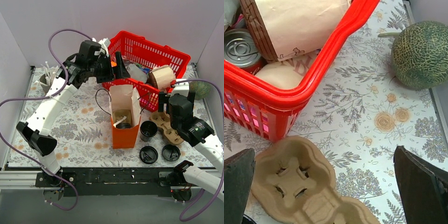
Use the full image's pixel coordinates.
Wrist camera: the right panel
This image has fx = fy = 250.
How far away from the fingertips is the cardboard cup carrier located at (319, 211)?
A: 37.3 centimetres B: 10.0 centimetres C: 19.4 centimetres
C: 19.4 centimetres
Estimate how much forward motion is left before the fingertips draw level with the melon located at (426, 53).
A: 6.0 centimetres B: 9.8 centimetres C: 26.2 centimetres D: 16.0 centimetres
C: 26.2 centimetres
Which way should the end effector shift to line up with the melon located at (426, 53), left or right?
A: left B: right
B: right
